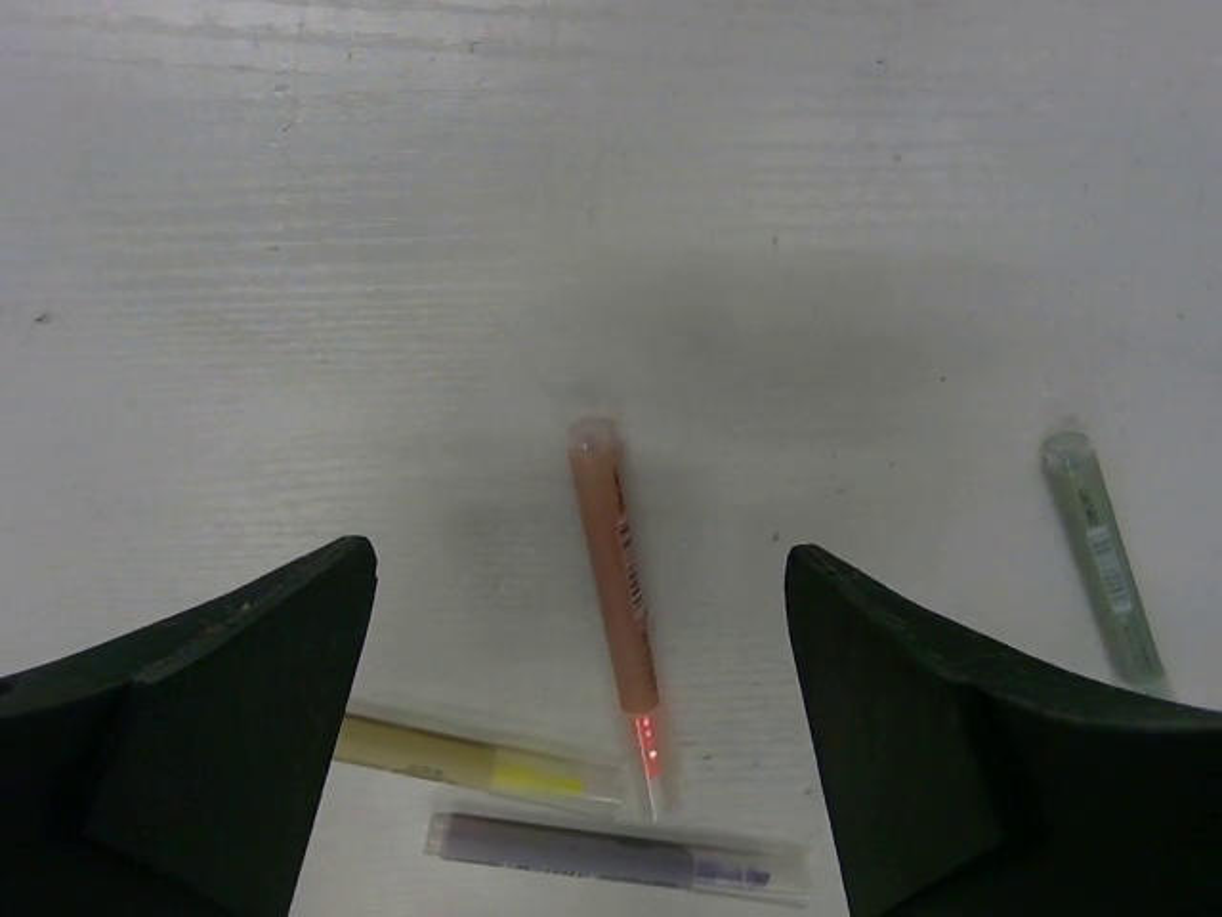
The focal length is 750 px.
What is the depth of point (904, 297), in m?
0.172
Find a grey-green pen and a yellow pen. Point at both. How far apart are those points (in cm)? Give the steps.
Grey-green pen: pixel (1102, 554), depth ≈ 19.4 cm
Yellow pen: pixel (480, 763), depth ≈ 20.8 cm
Offset in the image plane ≈ 17.6 cm
Depth offset = 20.8 − 19.4 = 1.4 cm
Straight-line distance = √(offset in the image plane² + depth offset²) = √(17.6² + 1.4²) = 17.7 cm
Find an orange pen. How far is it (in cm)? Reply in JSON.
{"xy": [621, 598], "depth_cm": 19.2}
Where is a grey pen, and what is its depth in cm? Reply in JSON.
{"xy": [608, 853], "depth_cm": 22.3}
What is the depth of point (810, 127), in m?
0.157
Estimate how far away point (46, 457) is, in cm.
17.2
